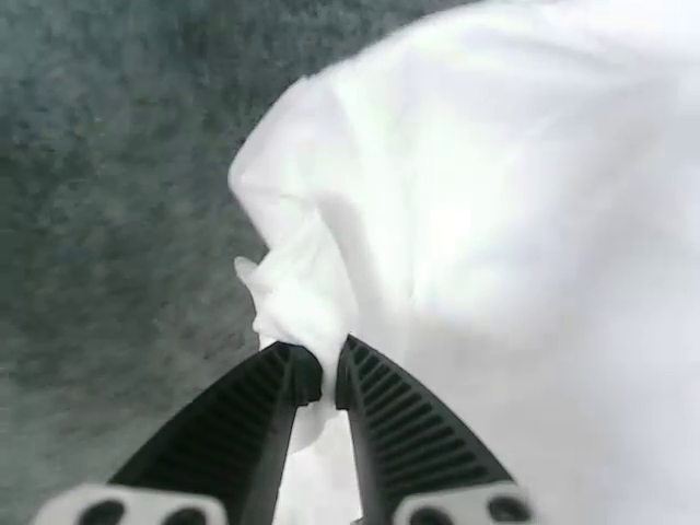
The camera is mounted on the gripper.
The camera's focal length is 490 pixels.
1. Please tell me the depth of point 357,302 as seen from the camera.
(1) 0.142 m
(2) 0.277 m
(3) 0.073 m
(1) 0.142 m
2. What's the camera depth reading for point 448,267?
(1) 0.143 m
(2) 0.274 m
(1) 0.143 m
3. What distance separates point 298,140 from the camera?
(1) 0.206 m
(2) 0.127 m
(3) 0.335 m
(2) 0.127 m
4. Please determine whether point 308,302 is closer to the camera than point 85,455.
(1) No
(2) Yes
(2) Yes
